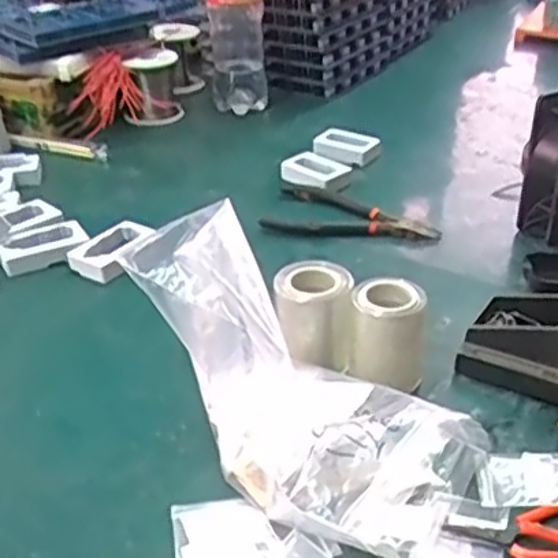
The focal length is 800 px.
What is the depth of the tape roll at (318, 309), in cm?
53.1
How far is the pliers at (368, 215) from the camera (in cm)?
69.9
